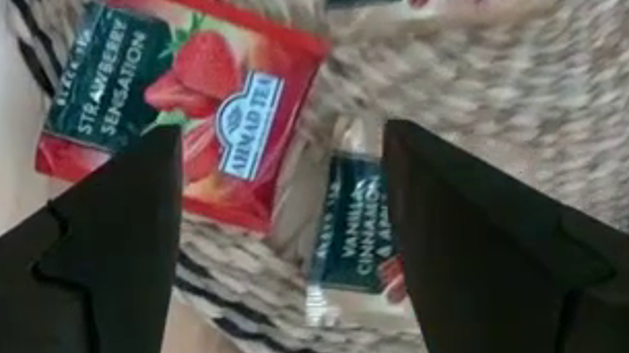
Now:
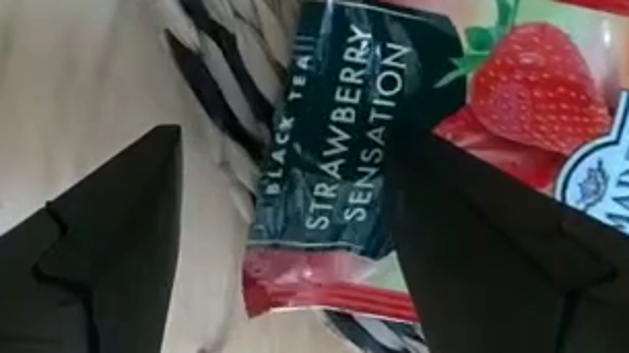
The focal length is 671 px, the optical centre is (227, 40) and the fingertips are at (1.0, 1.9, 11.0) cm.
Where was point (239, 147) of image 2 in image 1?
[49, 95]
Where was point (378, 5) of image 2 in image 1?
[131, 11]
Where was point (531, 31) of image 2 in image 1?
[207, 34]
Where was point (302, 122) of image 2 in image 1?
[81, 67]
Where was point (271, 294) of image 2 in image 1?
[50, 164]
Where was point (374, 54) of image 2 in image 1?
[126, 38]
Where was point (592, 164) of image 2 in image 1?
[234, 106]
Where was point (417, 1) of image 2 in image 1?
[151, 11]
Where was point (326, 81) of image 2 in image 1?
[97, 48]
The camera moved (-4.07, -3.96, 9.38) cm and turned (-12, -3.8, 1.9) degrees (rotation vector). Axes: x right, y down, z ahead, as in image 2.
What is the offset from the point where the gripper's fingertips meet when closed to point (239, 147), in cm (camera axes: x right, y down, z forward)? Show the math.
In image 1: (49, 95)
Lens distortion: small
Corrected for the turn = (49, 95) rotated by (12, 3.8, -1.9) degrees = (95, -41)
Parallax in y = -41 − 147 = -188 px
Pixels from centre = -41 − 40 = -81 px
Depth = (focal length × move down − pixels from centre × move ahead) / parallax = (671 × (-3.96) − (-81) × 9.38) / (-188) = (-2657.16 − (-759.78)) / (-188) = -1897.38 / (-188) = 10.1 cm
Right of the camera = (x − centre x) × depth / focal length = (239 − 227) × 10.1 / 671 = 0.2 cm
Down from the camera = (y − centre y) × depth / focal length = (147 − 40) × 10.1 / 671 = 1.6 cm
From the fingertips = (right, down, depth) − fingertips = (0.2, 1.6, 10.1) − (1.0, 1.9, 11.0) = (-0.8, -0.3, -0.9) cm
If I closed now, would that point be between the fingertips? yes
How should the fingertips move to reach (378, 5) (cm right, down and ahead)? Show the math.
In image 1: (131, 11)
Lens distortion: small
Corrected for the turn = (131, 11) rotated by (12, 3.8, -1.9) degrees = (171, -130)
Parallax in x = 171 − 378 = -207 px
Pixels from centre = 171 − 227 = -56 px
Depth = (focal length × move right − pixels from centre × move ahead) / parallax = (671 × (-4.07) − (-56) × 9.38) / (-207) = (-2730.97 − (-525.28)) / (-207) = -2205.69 / (-207) = 10.7 cm
Right of the camera = (x − centre x) × depth / focal length = (378 − 227) × 10.7 / 671 = 2.4 cm
Down from the camera = (y − centre y) × depth / focal length = (5 − 40) × 10.7 / 671 = -0.6 cm
From the fingertips = (right, down, depth) − fingertips = (2.4, -0.6, 10.7) − (1.0, 1.9, 11.0) = (1.4, -2.5, -0.3) cm
If I closed now, would that point be between the fingertips? no
